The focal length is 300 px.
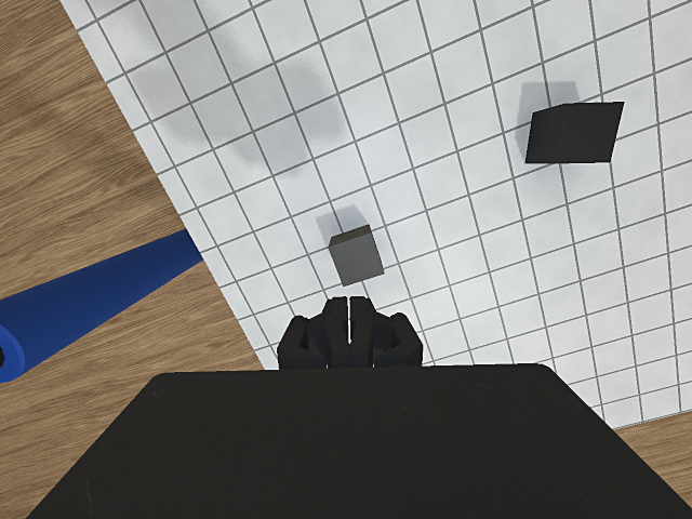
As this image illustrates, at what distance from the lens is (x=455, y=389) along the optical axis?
8.9cm

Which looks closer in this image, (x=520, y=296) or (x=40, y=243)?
(x=520, y=296)

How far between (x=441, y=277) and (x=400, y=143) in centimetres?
14.0

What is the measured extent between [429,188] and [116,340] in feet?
4.106

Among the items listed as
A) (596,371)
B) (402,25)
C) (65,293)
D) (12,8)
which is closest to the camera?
(402,25)

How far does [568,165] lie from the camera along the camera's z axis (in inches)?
10.89

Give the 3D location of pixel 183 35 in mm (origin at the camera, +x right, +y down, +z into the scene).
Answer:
(-138, -190, 254)

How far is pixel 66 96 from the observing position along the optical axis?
0.836 meters

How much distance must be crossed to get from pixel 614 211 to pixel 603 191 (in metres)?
0.023

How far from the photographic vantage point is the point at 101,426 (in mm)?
1203

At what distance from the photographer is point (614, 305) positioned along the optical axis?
1.041ft

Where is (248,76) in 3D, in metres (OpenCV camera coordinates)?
(-0.085, -0.160, 0.262)

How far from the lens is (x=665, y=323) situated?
0.322m

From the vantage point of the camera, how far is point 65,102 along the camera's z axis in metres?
0.841

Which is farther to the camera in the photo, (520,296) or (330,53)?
(520,296)

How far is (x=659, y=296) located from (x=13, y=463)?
2.162 m

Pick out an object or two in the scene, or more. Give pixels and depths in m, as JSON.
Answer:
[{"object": "cube", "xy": [356, 255], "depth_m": 0.267}]

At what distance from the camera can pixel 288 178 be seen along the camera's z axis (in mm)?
288
